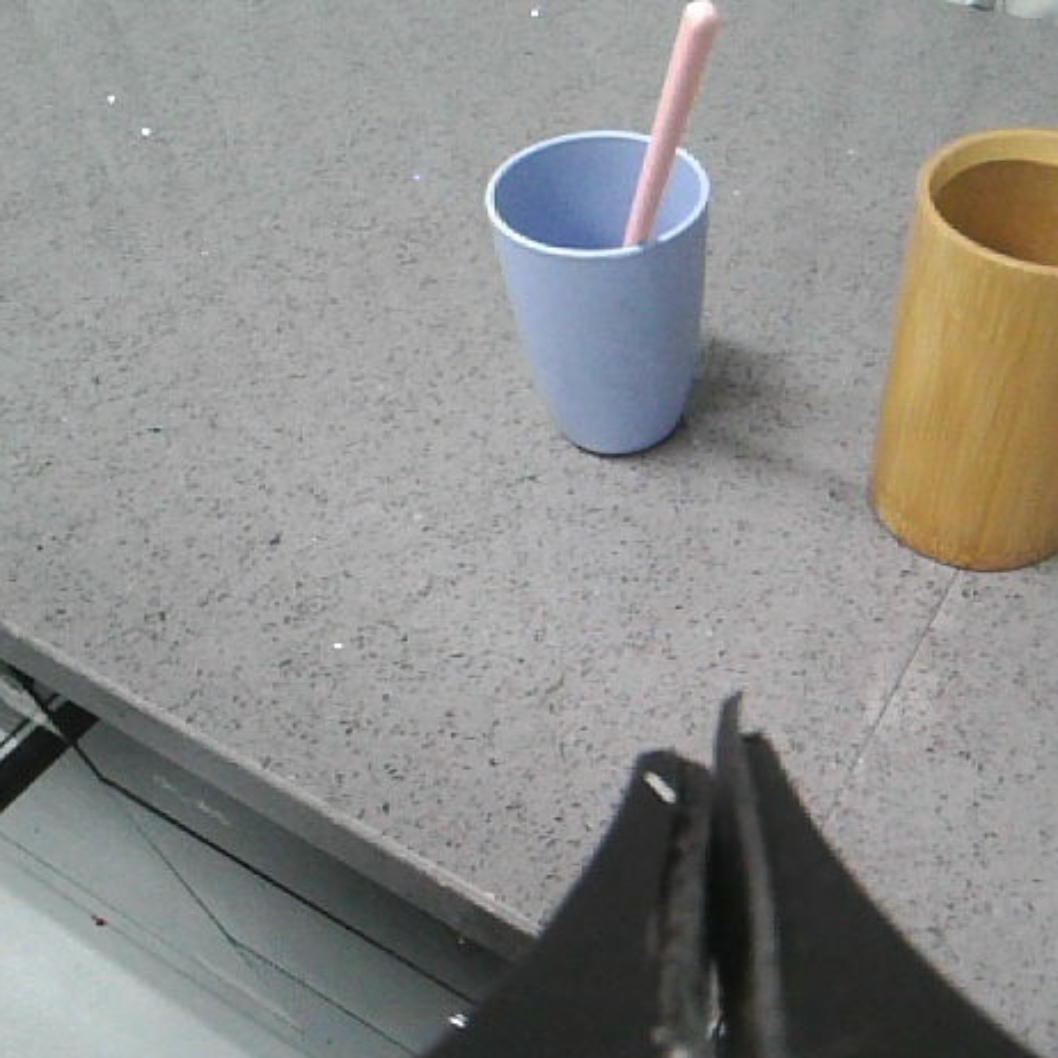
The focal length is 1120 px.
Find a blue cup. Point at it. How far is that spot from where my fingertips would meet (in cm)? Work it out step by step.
Where the fingertips would meet: at (715, 832), depth ≈ 11.7 cm
Blue cup: at (610, 310), depth ≈ 38.4 cm
Ahead = object depth - fingertip depth = 38.4 - 11.7 = 26.7 cm
Right of the fingertips ≈ -2.9 cm
Down from the fingertips ≈ -10.4 cm
Distance = sqrt(ahead^2 + right^2 + down^2) = sqrt(26.7^2 + (-2.9)^2 + (-10.4)^2) = 28.8 cm
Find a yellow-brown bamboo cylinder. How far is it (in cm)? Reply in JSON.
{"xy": [1047, 241], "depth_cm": 38.5}
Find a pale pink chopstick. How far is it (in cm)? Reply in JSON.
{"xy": [656, 184], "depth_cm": 34.1}
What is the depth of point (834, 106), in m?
0.64
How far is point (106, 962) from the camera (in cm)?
116.4
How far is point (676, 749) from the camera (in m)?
0.36
